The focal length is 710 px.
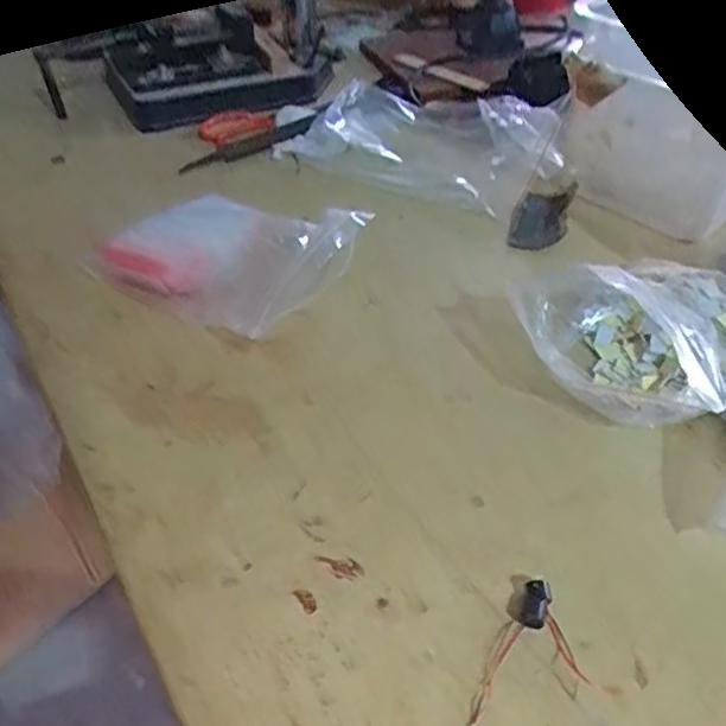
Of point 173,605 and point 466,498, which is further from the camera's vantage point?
point 466,498

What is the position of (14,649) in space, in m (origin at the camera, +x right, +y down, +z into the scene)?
(-0.528, 0.435, 1.076)

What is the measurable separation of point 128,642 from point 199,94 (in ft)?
2.622

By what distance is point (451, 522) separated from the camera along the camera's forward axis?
386 millimetres

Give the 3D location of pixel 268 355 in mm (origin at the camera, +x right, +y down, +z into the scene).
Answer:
(-62, -5, 467)

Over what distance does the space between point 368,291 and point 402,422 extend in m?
0.129

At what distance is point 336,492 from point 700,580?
0.644ft

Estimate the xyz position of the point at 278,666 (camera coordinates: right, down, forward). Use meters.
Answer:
(-0.039, 0.138, 0.324)

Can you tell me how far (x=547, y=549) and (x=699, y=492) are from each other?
0.100 meters

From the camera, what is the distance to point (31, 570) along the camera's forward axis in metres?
0.974

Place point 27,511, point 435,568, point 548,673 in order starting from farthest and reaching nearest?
point 27,511, point 435,568, point 548,673

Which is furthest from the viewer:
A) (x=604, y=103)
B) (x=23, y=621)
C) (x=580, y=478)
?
(x=23, y=621)

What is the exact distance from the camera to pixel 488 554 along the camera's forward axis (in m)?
0.372

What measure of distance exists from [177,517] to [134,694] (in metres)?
0.832

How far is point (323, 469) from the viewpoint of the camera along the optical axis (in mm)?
416

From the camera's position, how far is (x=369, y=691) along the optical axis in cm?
31.7

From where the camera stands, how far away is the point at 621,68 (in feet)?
1.854

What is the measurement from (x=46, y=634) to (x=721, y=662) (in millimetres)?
1029

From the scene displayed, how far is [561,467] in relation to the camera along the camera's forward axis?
0.416m

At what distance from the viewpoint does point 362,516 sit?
39.3cm

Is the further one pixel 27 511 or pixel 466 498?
pixel 27 511

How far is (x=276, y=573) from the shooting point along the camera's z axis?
364 mm

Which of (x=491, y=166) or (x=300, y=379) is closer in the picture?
(x=300, y=379)
